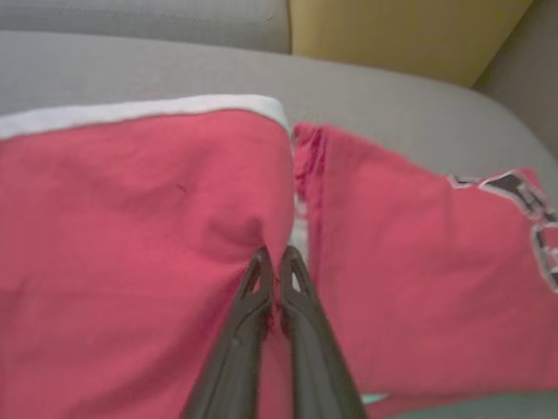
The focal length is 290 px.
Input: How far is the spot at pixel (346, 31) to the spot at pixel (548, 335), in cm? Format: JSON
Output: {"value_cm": 42.5}
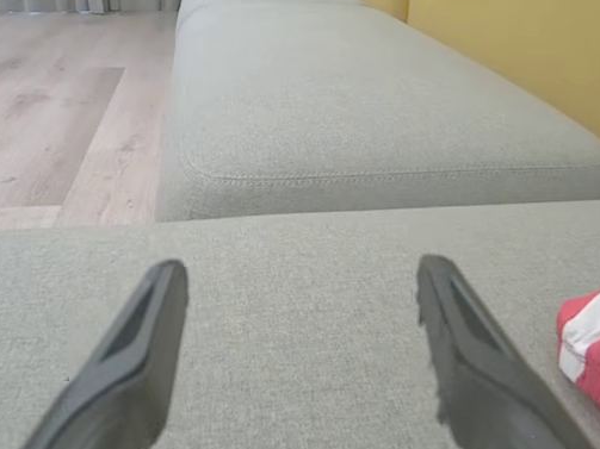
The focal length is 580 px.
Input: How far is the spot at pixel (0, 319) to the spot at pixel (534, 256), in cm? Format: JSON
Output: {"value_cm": 34.1}
